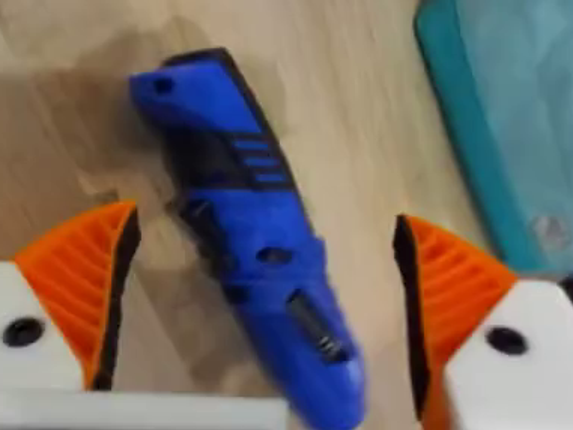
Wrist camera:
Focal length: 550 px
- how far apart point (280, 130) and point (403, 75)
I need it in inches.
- About 4 in.
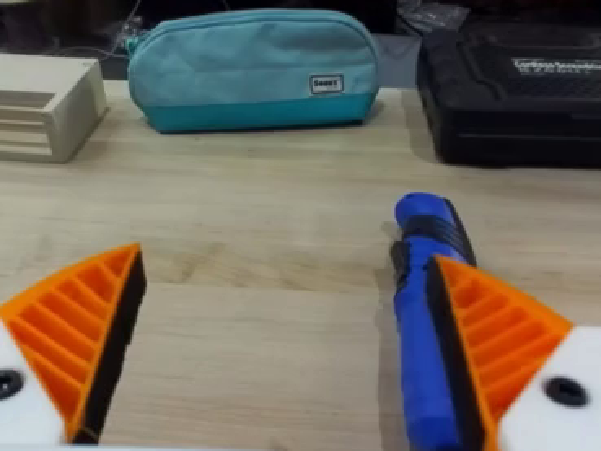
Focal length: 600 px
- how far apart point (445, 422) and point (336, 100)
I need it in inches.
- About 14 in.
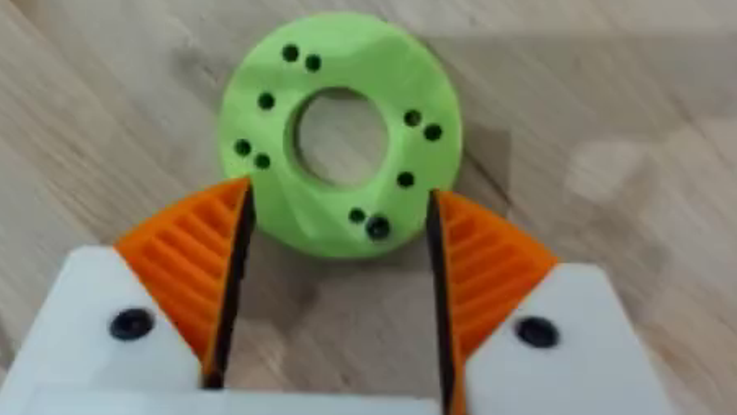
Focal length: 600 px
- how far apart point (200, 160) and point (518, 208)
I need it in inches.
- About 5 in.
